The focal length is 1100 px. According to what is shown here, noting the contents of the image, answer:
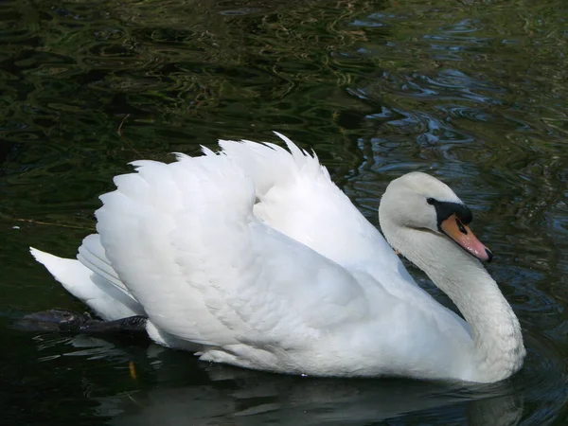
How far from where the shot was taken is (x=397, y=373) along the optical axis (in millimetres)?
5641

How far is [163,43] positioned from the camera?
11.0 meters

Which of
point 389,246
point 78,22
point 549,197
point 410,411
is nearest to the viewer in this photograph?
point 410,411

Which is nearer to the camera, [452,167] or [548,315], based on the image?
[548,315]

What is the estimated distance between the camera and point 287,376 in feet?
18.9

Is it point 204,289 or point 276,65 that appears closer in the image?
point 204,289

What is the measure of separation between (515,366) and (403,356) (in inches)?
23.2

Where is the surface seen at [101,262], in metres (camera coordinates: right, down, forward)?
(-1.00, 0.27, 6.04)

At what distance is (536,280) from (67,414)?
293cm

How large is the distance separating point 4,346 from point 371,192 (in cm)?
293

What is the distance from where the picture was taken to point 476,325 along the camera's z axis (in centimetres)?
575

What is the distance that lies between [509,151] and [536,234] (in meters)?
1.57

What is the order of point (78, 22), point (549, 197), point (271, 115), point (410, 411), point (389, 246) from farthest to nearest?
point (78, 22) → point (271, 115) → point (549, 197) → point (389, 246) → point (410, 411)

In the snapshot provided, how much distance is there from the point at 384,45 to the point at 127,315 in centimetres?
553

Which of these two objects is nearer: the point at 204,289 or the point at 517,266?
the point at 204,289

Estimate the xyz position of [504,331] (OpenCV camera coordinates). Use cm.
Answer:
(112, 61, 562)

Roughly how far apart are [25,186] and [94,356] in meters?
2.10

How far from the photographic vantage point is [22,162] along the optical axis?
8.12m

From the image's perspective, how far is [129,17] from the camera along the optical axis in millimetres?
11781

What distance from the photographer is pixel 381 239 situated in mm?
6219

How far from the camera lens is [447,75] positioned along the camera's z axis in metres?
10.2

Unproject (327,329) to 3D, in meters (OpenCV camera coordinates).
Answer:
(0.21, 0.58, 5.48)

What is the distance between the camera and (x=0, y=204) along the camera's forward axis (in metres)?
7.39
